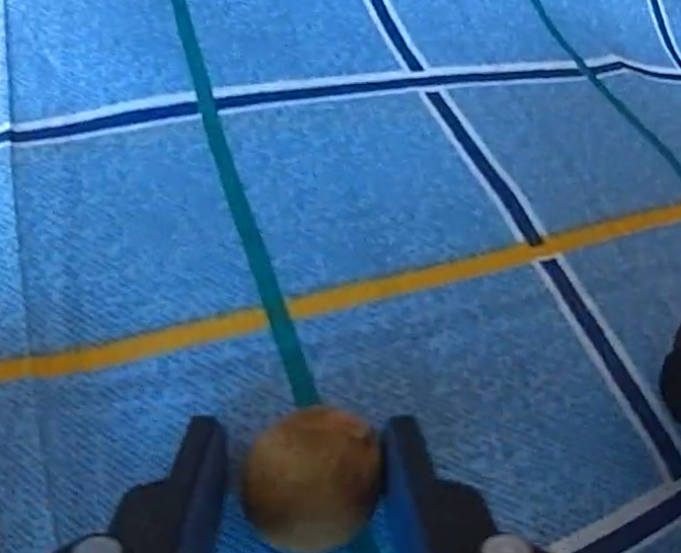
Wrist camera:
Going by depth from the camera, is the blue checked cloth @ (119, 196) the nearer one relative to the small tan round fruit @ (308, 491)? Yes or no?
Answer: no
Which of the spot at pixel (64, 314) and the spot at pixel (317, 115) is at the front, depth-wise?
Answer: the spot at pixel (64, 314)
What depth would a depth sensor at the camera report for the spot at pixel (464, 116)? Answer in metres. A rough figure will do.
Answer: 0.20 m
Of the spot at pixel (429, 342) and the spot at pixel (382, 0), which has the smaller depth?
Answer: the spot at pixel (429, 342)
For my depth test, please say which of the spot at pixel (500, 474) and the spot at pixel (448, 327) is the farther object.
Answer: the spot at pixel (448, 327)
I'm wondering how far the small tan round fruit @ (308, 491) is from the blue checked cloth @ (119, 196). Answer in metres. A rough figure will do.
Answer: 0.10 m
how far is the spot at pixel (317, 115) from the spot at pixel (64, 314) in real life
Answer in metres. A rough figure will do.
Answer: 0.10 m
